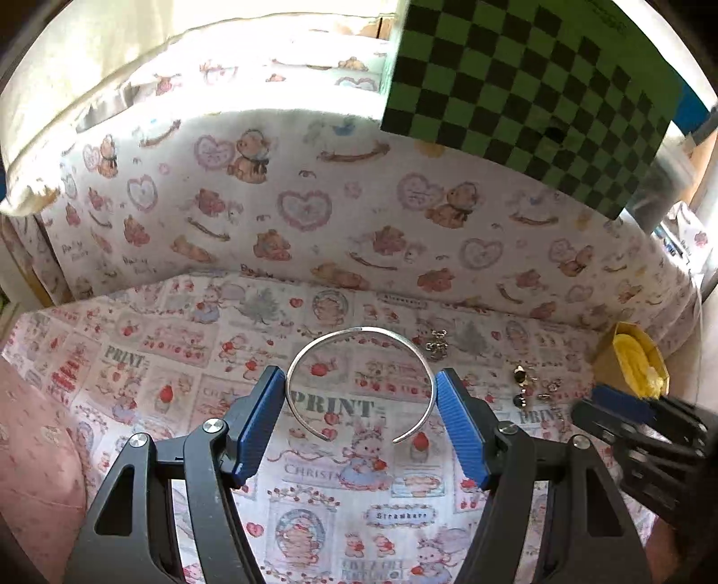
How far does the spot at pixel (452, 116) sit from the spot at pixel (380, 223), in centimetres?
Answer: Around 8.8 centimetres.
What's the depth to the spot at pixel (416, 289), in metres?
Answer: Around 0.226 metres.
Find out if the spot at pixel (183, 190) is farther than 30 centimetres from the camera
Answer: No.
